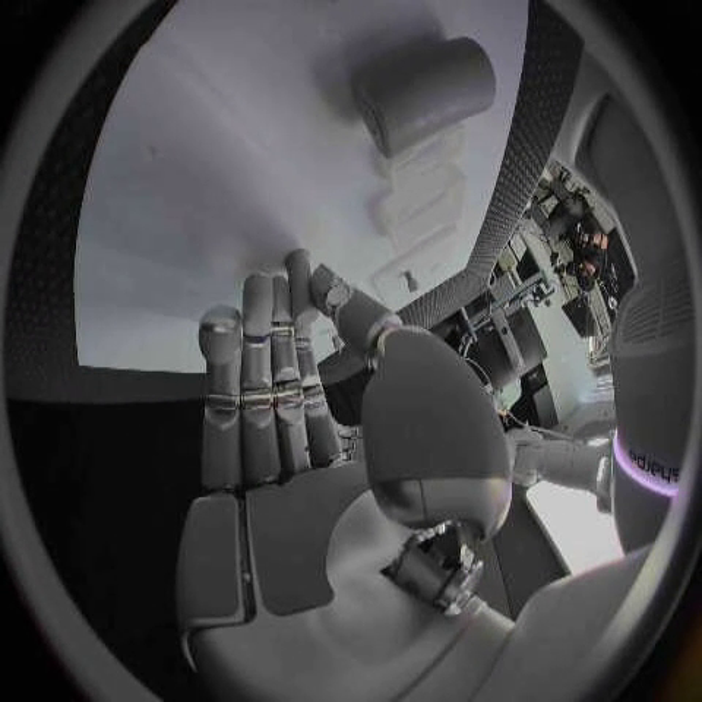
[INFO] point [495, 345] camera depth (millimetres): 1114
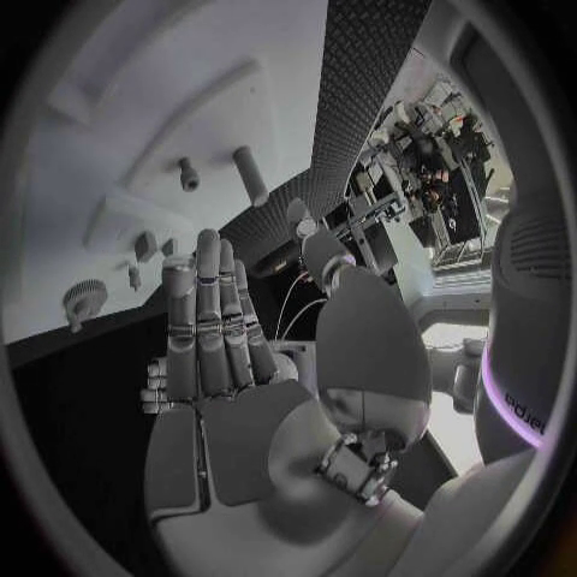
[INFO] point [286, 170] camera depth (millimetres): 199
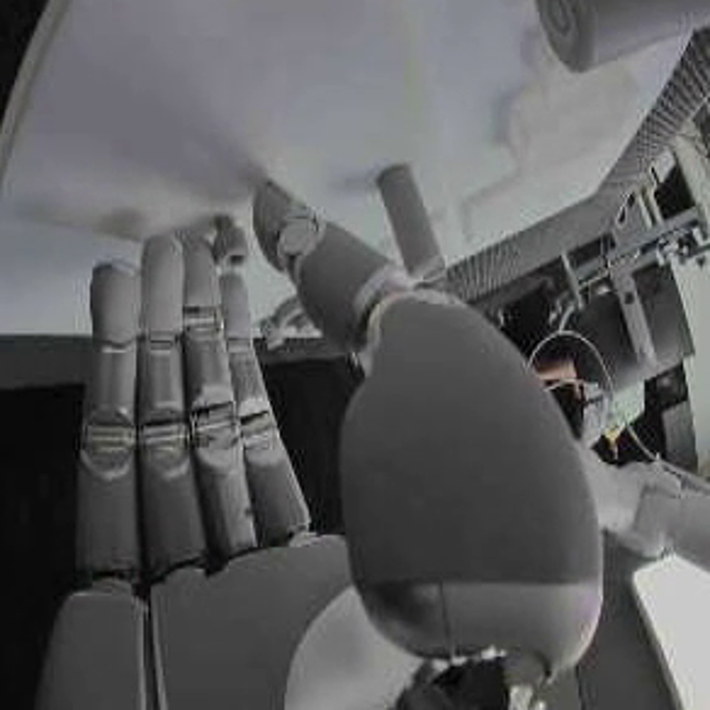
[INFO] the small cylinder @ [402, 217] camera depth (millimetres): 126
